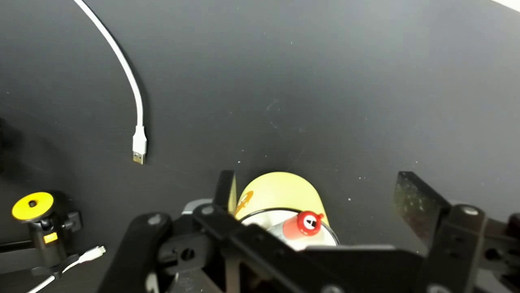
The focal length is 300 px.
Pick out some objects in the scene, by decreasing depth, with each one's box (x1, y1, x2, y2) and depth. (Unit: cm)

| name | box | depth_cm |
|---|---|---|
| white USB cable | [27, 246, 106, 293] | 34.9 |
| black yellow clamp | [12, 192, 82, 277] | 30.7 |
| white USB cable | [74, 0, 147, 164] | 29.6 |
| red capped tube | [268, 211, 324, 241] | 20.2 |

